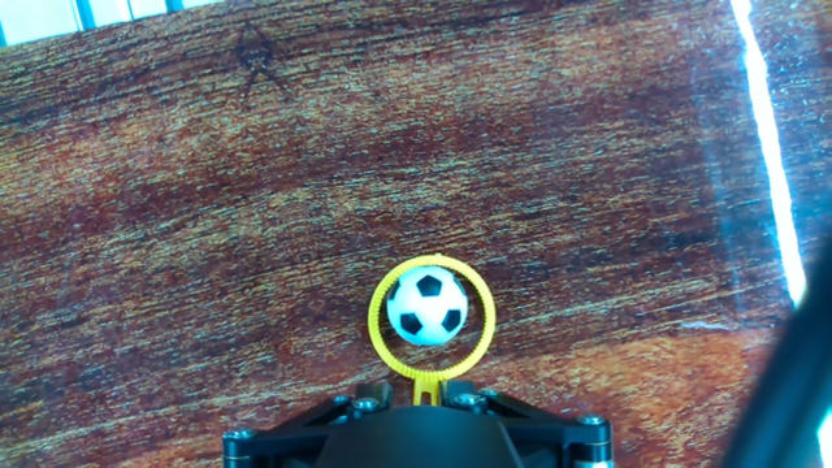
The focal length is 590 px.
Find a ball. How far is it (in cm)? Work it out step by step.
Location: (425, 297)
Endpoints: (386, 306), (467, 306)
Size in the image = 467 - 386 = 81 px
Physical size ≈ 3.4 cm
Distance = focal length * physical size / size in the image = 590 * 3.4 / 81 = 24.8 cm
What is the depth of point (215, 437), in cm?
26.9
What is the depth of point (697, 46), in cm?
27.7
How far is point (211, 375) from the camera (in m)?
0.267
